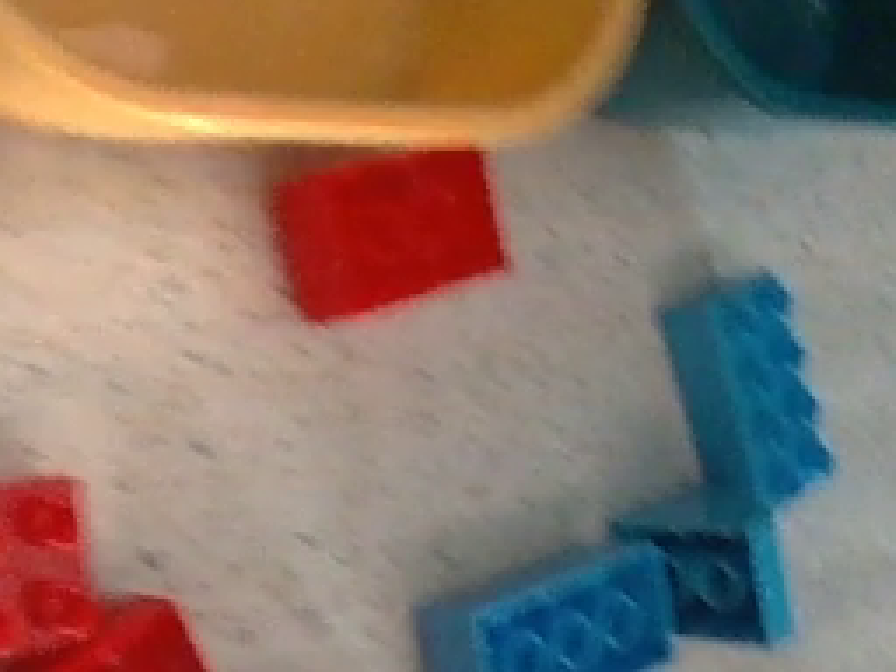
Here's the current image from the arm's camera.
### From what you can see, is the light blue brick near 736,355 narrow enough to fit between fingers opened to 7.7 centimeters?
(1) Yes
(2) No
1

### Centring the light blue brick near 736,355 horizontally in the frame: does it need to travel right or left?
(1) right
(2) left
2

